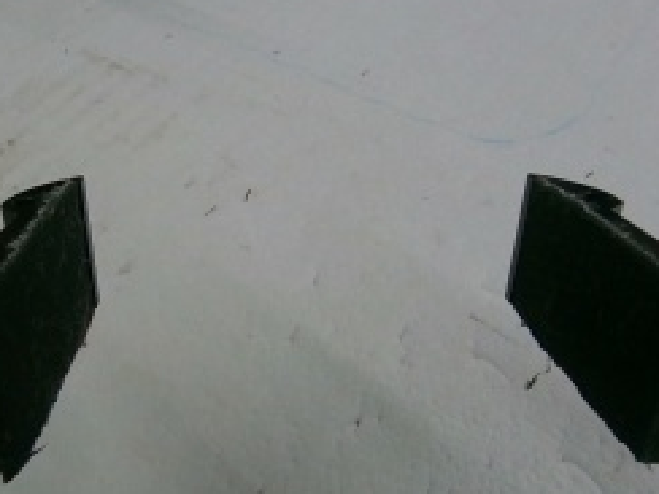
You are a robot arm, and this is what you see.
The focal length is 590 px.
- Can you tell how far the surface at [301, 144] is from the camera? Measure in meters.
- about 0.201 m
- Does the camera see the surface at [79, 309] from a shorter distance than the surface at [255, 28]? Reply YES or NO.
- YES
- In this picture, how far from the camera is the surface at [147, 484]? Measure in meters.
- about 0.128 m
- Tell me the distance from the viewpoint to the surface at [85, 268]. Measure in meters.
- about 0.100 m
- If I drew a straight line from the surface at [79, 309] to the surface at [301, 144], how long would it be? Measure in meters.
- about 0.119 m
